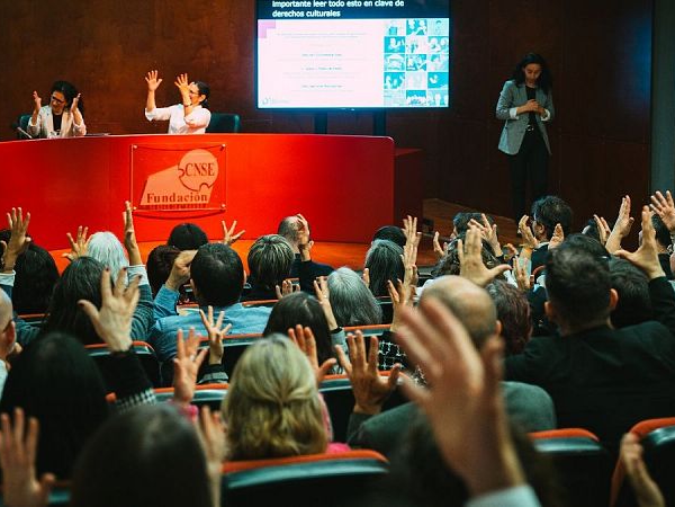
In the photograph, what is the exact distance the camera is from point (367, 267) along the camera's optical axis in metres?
5.24

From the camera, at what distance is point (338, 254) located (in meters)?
9.07

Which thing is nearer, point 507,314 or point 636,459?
point 636,459

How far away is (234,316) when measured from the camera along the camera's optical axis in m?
4.38

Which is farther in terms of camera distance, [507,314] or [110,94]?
[110,94]

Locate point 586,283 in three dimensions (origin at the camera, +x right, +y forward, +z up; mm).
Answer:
(655, 2981, -78)

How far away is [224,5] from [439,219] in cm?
323

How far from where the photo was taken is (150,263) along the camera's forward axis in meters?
5.46

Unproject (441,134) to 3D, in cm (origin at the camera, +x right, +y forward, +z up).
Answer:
(120, 1307, 136)

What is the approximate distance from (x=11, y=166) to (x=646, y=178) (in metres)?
5.06

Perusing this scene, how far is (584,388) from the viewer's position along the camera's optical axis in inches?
114

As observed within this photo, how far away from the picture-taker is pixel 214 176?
935 cm

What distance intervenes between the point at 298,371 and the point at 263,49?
26.6 feet

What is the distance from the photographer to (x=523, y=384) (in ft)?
8.76

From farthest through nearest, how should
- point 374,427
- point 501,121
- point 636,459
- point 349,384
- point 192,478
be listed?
1. point 501,121
2. point 349,384
3. point 374,427
4. point 636,459
5. point 192,478

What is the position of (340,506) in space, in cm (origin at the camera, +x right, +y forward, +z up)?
(1, 218, -48)

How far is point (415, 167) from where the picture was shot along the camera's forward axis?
9.66 meters

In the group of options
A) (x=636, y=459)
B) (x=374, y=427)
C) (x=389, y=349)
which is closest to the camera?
(x=636, y=459)

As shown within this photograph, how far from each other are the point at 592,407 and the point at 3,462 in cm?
159

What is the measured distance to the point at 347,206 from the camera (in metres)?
9.46

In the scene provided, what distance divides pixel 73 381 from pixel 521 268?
2.45 meters

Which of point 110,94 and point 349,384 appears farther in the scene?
point 110,94

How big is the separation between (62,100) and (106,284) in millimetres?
7116
